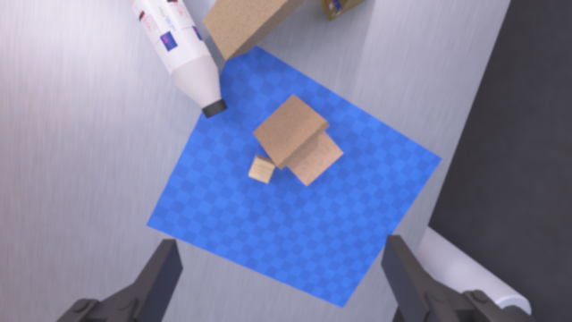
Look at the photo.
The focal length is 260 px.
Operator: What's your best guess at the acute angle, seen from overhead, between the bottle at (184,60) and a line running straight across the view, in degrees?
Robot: 64
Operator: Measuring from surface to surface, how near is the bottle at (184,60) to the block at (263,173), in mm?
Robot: 72
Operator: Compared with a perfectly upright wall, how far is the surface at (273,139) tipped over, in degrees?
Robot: 32
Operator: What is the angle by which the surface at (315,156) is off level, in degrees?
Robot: 0
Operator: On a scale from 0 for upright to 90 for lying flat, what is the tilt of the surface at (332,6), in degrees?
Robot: 0
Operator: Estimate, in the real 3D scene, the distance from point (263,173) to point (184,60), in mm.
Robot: 162
